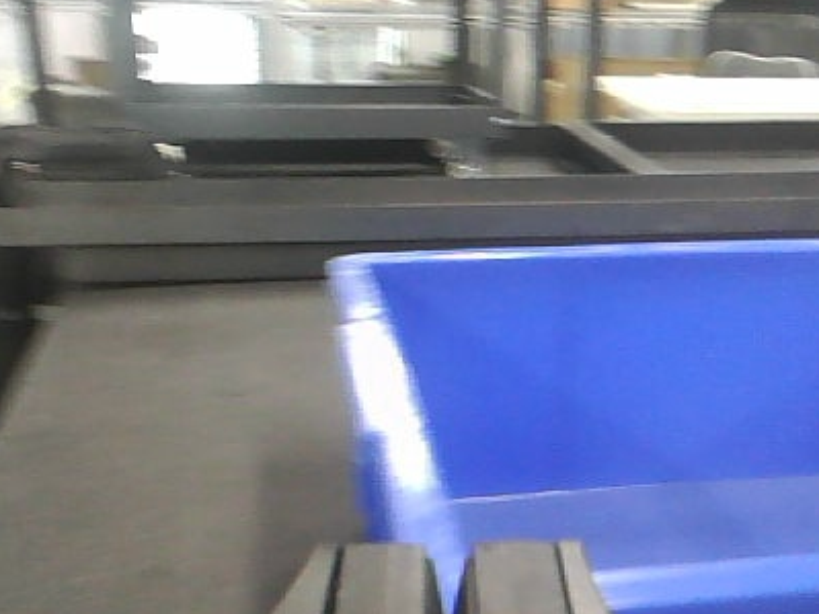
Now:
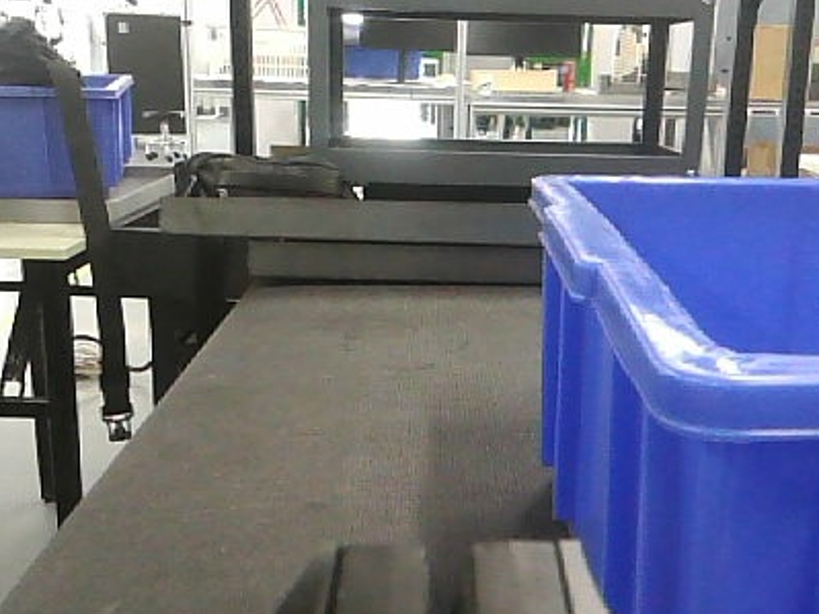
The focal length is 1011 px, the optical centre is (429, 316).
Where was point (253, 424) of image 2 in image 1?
[88, 472]
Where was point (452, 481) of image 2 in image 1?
[284, 527]
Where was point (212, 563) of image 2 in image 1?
out of view
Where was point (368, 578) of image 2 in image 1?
on the gripper
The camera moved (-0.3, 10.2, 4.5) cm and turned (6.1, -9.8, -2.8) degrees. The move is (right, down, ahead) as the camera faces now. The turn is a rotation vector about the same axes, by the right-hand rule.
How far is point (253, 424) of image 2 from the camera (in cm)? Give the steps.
In image 1: (88, 472)
Lens distortion: small
With the camera's turn undone = (88, 472) rotated by (-6.1, 9.8, 2.8) degrees = (257, 563)
Parallax in y = 563 - 424 = 139 px
Pixels from centre = 563 - 316 = 247 px
Depth = (focal length · move down - pixels from centre · move ahead) / parallax = (1011 · 10.2 - 247 · 4.5) / 139 = (10312.2 - 1111.5) / 139 = 9200.7 / 139 = 66.2 cm
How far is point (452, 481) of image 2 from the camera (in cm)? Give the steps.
In image 1: (284, 527)
Lens distortion: small
With the camera's turn undone = (284, 527) rotated by (-6.1, 9.8, 2.8) degrees = (443, 636)
Parallax in y = 636 - 481 = 155 px
Pixels from centre = 636 - 316 = 320 px
Depth = (focal length · move down - pixels from centre · move ahead) / parallax = (1011 · 10.2 - 320 · 4.5) / 155 = (10312.2 - 1440) / 155 = 8872.2 / 155 = 57.2 cm
